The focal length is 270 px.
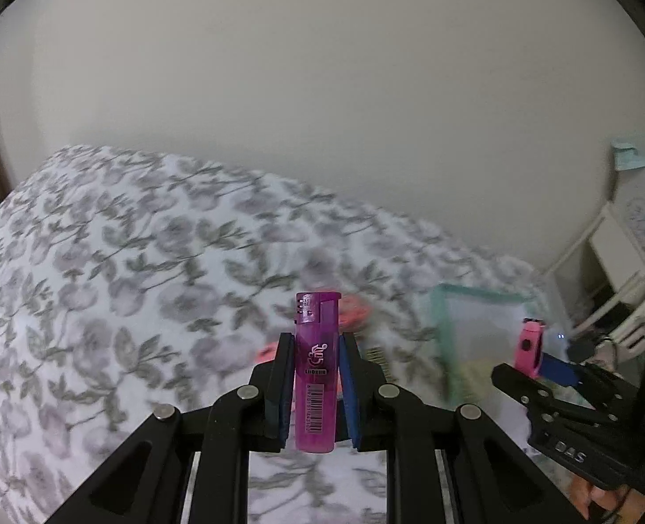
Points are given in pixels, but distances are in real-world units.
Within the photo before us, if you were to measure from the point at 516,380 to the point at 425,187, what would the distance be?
39.9 cm

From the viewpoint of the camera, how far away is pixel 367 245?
1.346 ft

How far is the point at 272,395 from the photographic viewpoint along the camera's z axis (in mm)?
76

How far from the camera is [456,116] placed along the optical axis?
0.36 m

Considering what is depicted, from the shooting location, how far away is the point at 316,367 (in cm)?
11.2

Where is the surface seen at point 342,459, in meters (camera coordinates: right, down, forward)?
(0.021, 0.192, 0.214)

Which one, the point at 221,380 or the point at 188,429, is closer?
the point at 188,429

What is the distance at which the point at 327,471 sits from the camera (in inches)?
8.02

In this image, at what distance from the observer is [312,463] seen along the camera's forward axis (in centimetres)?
20.6

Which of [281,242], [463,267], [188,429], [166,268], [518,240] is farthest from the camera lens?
[518,240]

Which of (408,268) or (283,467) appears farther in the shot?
(408,268)

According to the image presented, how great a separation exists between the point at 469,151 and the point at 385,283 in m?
0.28

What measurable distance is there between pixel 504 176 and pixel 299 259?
1.366 ft

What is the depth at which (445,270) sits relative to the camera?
423 mm

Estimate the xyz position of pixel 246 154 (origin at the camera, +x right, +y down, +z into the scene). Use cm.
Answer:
(-13.9, -20.0, 46.0)

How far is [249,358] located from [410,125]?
413mm

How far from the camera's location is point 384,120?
0.39 m

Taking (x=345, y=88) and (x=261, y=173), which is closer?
(x=345, y=88)

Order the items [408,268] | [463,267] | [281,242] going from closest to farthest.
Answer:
[281,242]
[408,268]
[463,267]

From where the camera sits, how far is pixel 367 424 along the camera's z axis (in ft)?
0.22

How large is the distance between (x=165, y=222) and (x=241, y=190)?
135 mm

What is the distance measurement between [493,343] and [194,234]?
1.543 feet

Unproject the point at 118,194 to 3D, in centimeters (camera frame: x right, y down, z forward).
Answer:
(-34.0, -11.7, 35.2)
